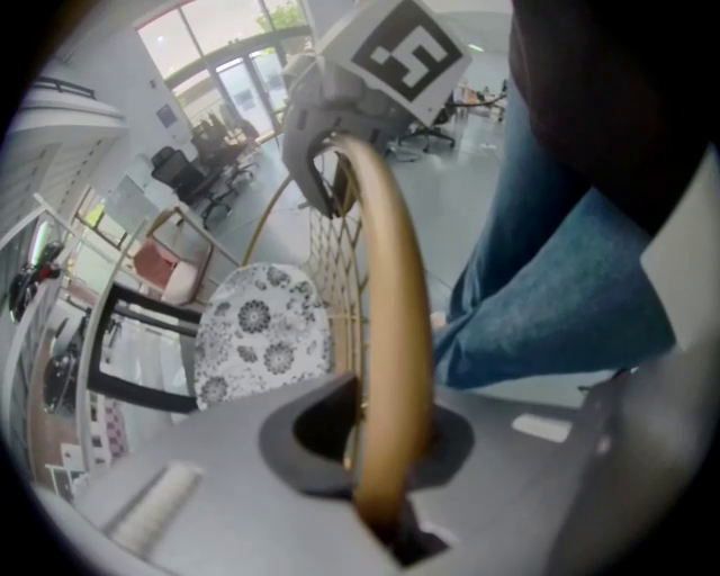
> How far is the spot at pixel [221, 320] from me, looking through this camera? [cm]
Approx. 37.3 cm
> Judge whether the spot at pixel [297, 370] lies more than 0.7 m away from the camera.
Nope
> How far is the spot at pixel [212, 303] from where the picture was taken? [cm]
Approx. 38.7 cm
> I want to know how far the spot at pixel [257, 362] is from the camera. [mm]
Approx. 332 mm
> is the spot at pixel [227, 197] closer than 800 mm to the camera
Nope
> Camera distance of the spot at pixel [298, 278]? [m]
Approx. 0.361 m
